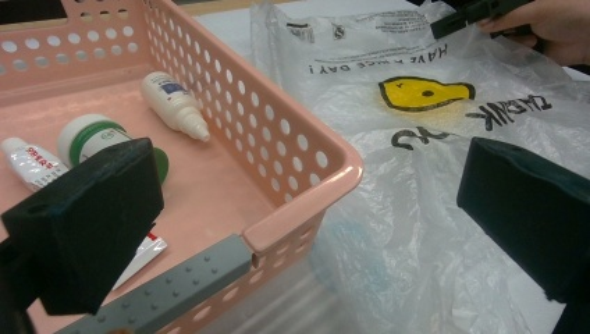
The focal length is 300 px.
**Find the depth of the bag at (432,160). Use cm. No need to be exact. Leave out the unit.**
27

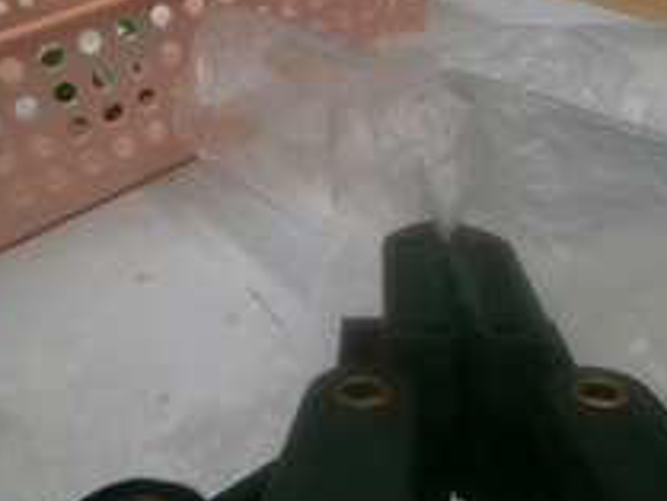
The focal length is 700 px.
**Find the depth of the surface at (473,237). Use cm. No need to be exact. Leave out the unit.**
11

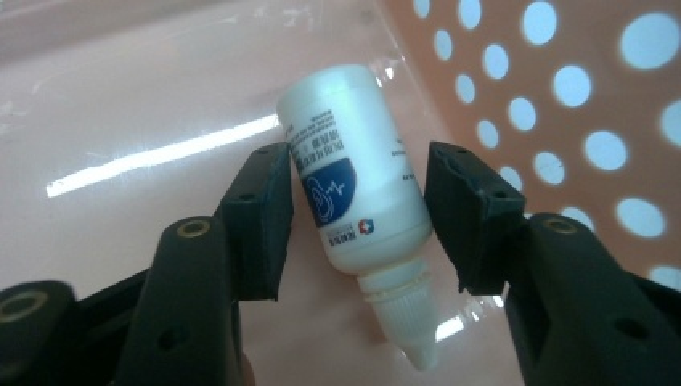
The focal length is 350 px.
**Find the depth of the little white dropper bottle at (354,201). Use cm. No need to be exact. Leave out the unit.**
9

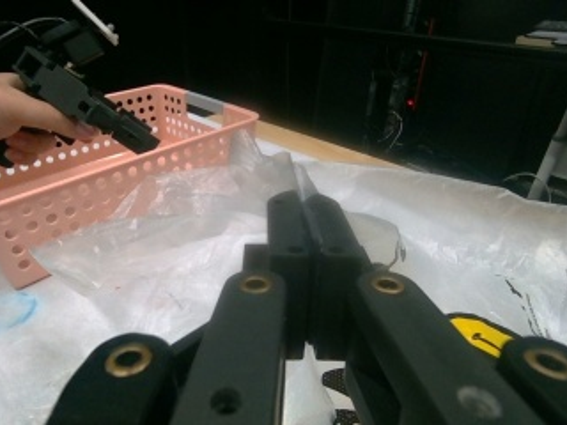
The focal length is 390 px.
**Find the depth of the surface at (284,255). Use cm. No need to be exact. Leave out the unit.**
8

